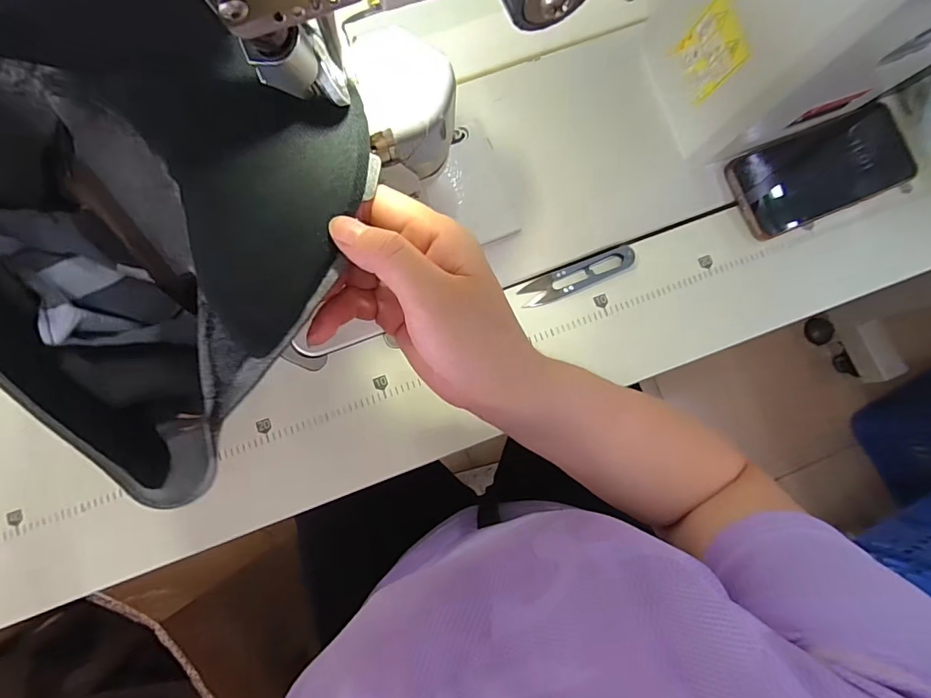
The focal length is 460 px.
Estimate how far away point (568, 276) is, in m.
0.385
